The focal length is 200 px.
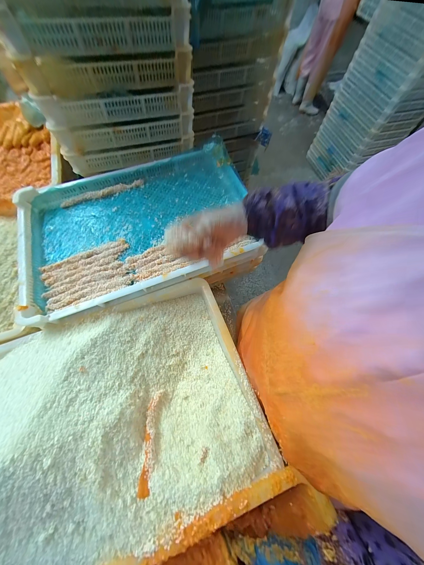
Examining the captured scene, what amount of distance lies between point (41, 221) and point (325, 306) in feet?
2.551

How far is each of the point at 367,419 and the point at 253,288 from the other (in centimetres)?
137.2

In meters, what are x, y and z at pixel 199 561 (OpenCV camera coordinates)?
(-0.024, 0.516, 0.360)

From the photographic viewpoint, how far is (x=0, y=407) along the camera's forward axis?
334mm

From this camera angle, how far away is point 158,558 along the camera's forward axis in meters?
0.290

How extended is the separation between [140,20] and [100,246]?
1.791 ft

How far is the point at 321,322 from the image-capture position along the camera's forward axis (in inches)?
8.37

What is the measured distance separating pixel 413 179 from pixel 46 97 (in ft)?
2.542

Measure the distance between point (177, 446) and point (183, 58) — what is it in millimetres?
939

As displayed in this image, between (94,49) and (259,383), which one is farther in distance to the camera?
(94,49)

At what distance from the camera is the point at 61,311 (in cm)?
42.1

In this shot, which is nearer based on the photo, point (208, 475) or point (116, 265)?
point (208, 475)

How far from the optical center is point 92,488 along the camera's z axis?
0.983 ft

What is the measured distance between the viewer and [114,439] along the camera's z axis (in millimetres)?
340

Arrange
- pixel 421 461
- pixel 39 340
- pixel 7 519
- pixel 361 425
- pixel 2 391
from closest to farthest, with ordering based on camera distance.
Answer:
1. pixel 421 461
2. pixel 361 425
3. pixel 7 519
4. pixel 2 391
5. pixel 39 340

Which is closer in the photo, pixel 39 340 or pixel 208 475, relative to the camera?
pixel 208 475

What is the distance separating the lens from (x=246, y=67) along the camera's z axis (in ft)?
2.440

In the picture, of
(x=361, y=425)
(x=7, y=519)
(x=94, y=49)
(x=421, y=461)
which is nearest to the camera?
(x=421, y=461)

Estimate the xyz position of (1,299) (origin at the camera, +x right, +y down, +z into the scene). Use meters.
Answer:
(-0.518, 0.041, 0.480)

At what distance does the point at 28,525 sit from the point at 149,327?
326mm

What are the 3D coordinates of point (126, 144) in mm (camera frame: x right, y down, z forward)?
(-276, -444, 626)

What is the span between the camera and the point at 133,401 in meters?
0.389

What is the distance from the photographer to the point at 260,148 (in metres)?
0.986
